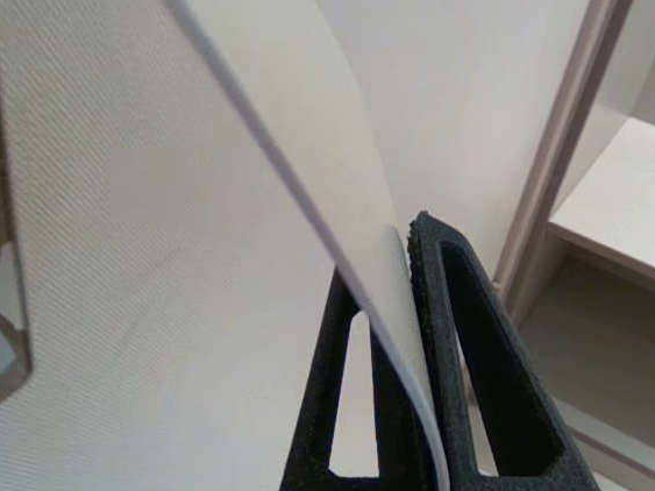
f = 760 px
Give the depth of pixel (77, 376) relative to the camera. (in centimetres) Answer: I'd say 26.1 centimeters.
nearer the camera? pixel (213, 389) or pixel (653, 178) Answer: Going with pixel (213, 389).
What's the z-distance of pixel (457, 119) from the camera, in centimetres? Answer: Around 58.9 centimeters.
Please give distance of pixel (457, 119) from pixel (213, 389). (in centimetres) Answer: I get 31.9 centimeters.
